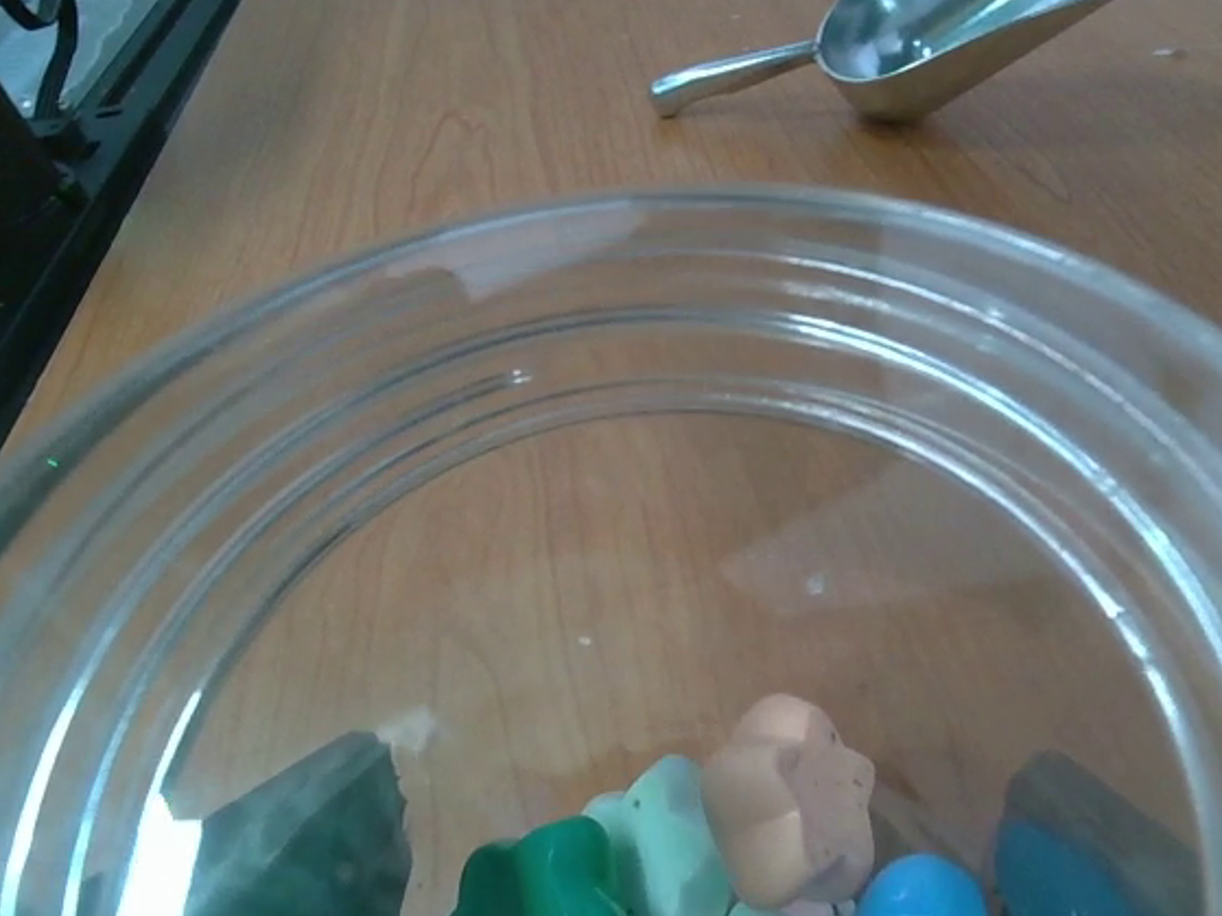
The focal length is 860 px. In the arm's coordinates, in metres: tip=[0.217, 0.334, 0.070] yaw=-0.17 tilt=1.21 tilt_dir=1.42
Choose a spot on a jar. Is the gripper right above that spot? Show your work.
Jar: pixel (538, 486)
Spot straight below the gripper: (707, 798)
Error right in the picture ≈ -0.045 m
Error up in the picture ≈ 0.104 m
Picture right, in the arm's axes = (cos(yaw), sin(yaw)) = (cos(-0.17), sin(-0.17)) = (0.986, -0.169)
Picture up, in the arm's axes = (-sin(yaw), cos(yaw)) = (0.169, 0.986)
Move = error right * picture right + error up * picture up = -0.045 * (0.986, -0.169) + 0.104 * (0.169, 0.986) = (-0.027, 0.110) m
Goal = tip + move = (0.217, 0.334) + (-0.027, 0.110) = (0.190, 0.444) m
Distance to move = sqrt((-0.027)^2 + 0.110^2) = 0.113 m
Lined up (within 0.02 m)? 0.113 >= 0.02, so no
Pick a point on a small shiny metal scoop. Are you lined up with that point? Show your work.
Small shiny metal scoop: pixel (908, 38)
Spot straight below the gripper: (707, 798)
Error right in the picture ≈ 0.073 m
Error up in the picture ≈ 0.304 m
Picture right, in the arm's axes = (cos(yaw), sin(yaw)) = (cos(-0.17), sin(-0.17)) = (0.986, -0.169)
Picture up, in the arm's axes = (-sin(yaw), cos(yaw)) = (0.169, 0.986)
Move = error right * picture right + error up * picture up = 0.073 * (0.986, -0.169) + 0.304 * (0.169, 0.986) = (0.123, 0.287) m
Goal = tip + move = (0.217, 0.334) + (0.123, 0.287) = (0.340, 0.621) m
Distance to move = sqrt(0.123^2 + 0.287^2) = 0.312 m
Lined up (within 0.02 m)? 0.312 >= 0.02, so no
